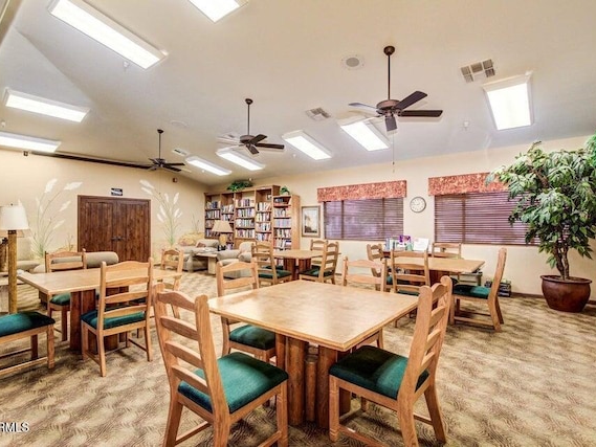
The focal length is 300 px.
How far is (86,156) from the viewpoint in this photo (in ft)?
23.2

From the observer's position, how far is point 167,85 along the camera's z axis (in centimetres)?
422

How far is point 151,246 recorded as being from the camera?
8.16 meters

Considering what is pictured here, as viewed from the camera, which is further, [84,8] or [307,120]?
[307,120]

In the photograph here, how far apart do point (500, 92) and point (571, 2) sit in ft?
4.10

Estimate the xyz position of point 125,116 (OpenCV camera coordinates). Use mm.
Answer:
(-3128, -1931, 5431)

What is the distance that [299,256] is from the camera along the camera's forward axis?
4.76 metres

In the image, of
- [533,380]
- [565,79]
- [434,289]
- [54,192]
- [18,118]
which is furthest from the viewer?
[54,192]

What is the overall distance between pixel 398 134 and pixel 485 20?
241 cm

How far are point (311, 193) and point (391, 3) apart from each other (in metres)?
4.98

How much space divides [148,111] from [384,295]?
4.92 m

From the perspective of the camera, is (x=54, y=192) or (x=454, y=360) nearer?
(x=454, y=360)

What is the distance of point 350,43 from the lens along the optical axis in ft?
10.1

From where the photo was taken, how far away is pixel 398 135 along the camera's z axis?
5105 mm

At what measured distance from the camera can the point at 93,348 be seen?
2.91 m

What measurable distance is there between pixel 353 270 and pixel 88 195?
6429mm

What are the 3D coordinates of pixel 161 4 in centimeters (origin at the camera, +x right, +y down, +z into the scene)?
(-127, -204, 281)

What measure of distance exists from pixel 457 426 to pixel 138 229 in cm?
806

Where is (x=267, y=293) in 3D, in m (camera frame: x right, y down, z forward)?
(-0.22, 0.51, 2.22)

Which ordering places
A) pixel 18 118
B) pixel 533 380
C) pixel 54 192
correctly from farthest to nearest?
pixel 54 192 > pixel 18 118 > pixel 533 380

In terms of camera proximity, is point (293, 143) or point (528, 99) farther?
point (293, 143)

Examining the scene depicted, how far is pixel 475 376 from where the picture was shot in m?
2.47

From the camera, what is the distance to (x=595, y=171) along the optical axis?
3742 mm
